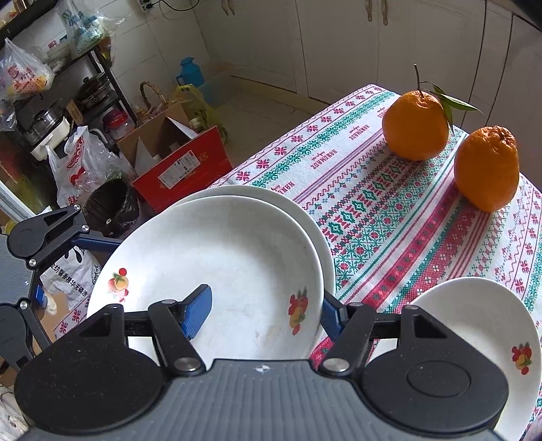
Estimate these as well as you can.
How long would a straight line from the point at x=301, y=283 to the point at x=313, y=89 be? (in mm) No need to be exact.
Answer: 1216
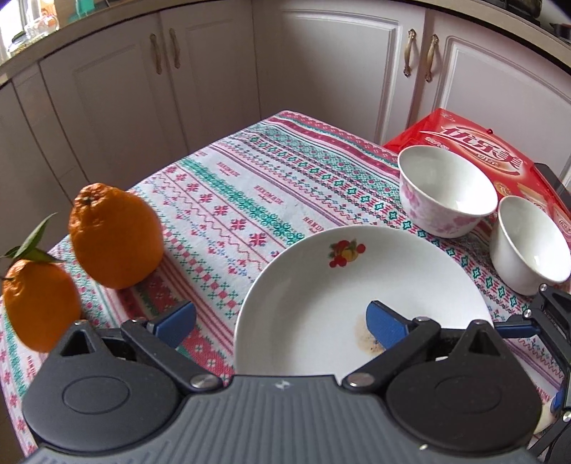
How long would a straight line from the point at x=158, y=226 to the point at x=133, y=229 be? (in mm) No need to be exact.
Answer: 33
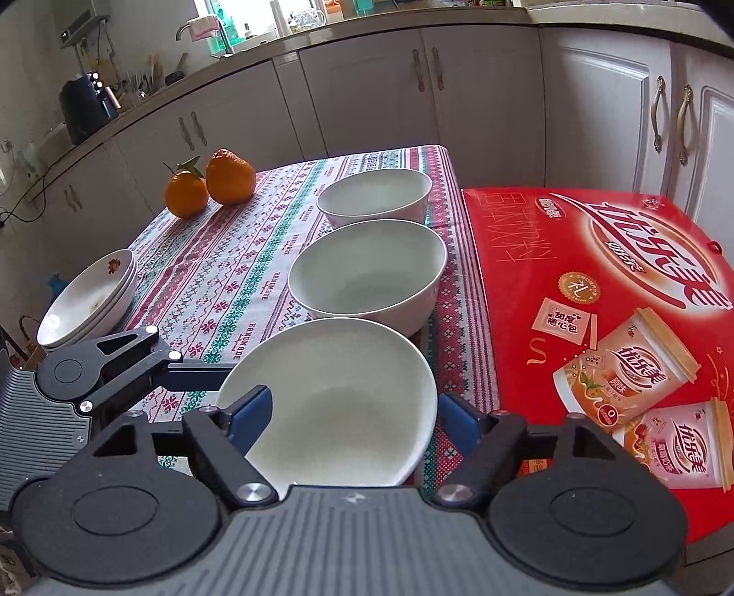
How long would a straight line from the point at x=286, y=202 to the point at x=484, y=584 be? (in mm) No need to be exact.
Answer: 492
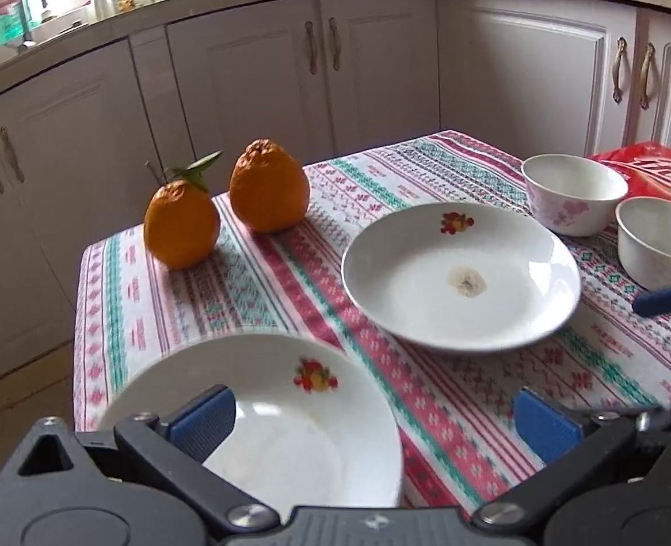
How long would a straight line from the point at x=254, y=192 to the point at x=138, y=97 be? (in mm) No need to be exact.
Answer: 674
